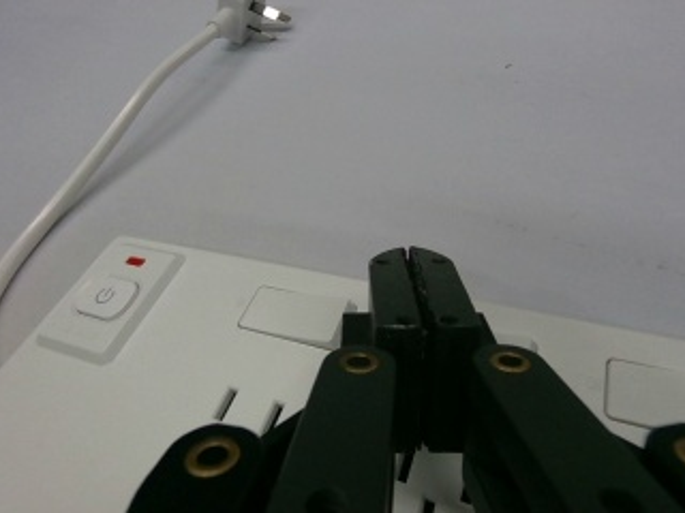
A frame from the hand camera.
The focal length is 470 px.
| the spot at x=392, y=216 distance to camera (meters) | 0.17 |
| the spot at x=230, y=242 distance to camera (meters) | 0.18 |
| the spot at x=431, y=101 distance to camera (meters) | 0.21 |
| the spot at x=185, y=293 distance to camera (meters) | 0.13 |
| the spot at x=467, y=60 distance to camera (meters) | 0.23 |
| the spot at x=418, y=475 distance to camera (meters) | 0.08 |
